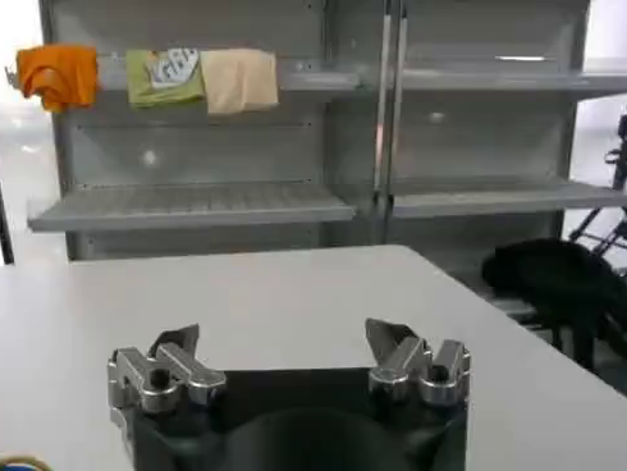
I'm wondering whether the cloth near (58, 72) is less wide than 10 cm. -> no
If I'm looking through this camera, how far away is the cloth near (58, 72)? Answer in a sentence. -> From the lens, the cloth near (58, 72) is about 99.7 cm away.
